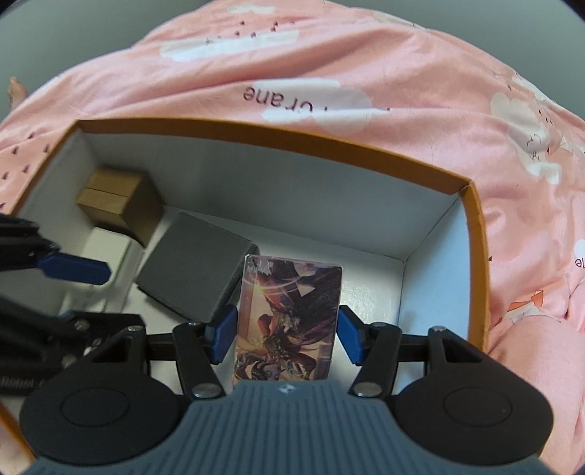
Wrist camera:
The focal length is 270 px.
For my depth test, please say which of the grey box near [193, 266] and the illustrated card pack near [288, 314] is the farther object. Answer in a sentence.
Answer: Of the grey box near [193, 266] and the illustrated card pack near [288, 314], the more distant from the viewpoint is the grey box.
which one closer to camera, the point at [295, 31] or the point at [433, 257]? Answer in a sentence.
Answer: From the camera's viewpoint, the closer of the point at [295, 31] and the point at [433, 257] is the point at [433, 257].
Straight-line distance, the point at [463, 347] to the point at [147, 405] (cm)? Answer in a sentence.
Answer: A straight line from the point at [463, 347] to the point at [147, 405] would be 8.8 centimetres long.
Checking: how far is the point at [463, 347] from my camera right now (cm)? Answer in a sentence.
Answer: The point at [463, 347] is at a depth of 6.8 centimetres.
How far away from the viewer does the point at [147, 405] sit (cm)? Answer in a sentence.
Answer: Looking through the camera, the point at [147, 405] is about 4.7 centimetres away.
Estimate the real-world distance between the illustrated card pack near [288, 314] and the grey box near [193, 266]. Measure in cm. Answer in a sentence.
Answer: As the crow flies, the illustrated card pack near [288, 314] to the grey box near [193, 266] is 9.0 centimetres.
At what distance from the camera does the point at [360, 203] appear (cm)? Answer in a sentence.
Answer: Seen from the camera, the point at [360, 203] lies at a depth of 18.2 centimetres.
